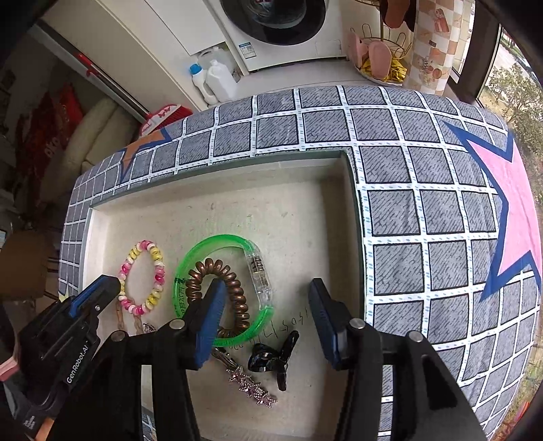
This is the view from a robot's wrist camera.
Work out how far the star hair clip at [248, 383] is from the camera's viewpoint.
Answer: The depth is 11.8 centimeters.
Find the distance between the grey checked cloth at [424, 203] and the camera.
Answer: Looks like 11.9 centimeters.
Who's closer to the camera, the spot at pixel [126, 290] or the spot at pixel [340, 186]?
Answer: The spot at pixel [340, 186].
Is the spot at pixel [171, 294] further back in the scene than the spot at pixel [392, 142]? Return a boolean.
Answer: True
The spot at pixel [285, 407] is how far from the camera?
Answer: Roughly 11.3 centimeters.
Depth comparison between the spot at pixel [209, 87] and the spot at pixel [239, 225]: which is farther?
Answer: The spot at pixel [209, 87].
